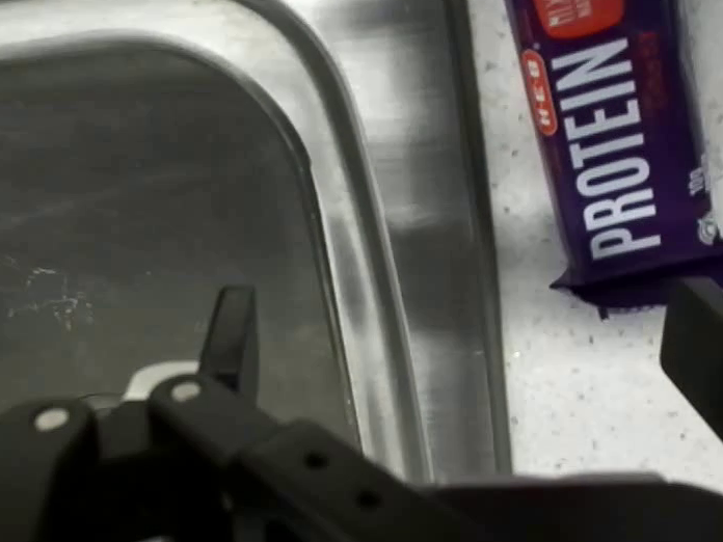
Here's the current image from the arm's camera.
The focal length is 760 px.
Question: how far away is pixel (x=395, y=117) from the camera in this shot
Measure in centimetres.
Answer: 19.9 centimetres

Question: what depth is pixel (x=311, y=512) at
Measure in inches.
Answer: 3.4 inches

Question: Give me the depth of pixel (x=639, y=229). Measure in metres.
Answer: 0.207 metres

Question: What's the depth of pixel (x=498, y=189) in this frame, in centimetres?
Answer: 21.4 centimetres

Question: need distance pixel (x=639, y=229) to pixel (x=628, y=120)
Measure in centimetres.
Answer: 3.1 centimetres

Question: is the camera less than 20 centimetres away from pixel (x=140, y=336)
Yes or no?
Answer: no

